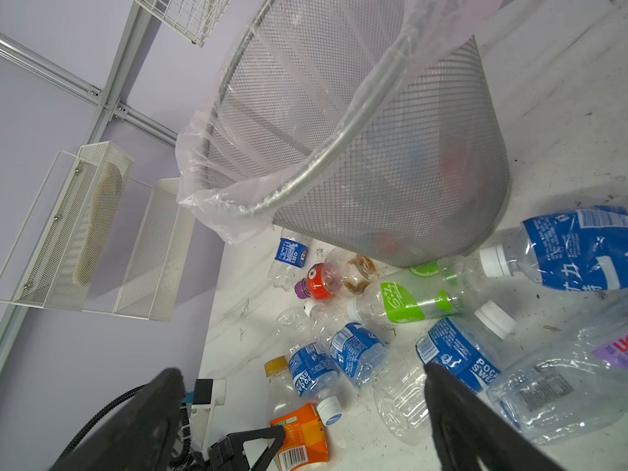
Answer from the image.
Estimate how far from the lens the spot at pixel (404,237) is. 25.9 centimetres
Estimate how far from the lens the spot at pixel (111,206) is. 53.7 centimetres
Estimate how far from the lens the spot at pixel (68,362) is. 54.8 centimetres
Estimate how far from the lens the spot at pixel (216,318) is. 71.7 centimetres
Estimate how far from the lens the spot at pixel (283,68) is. 32.5 centimetres
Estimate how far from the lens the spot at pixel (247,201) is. 17.5 centimetres
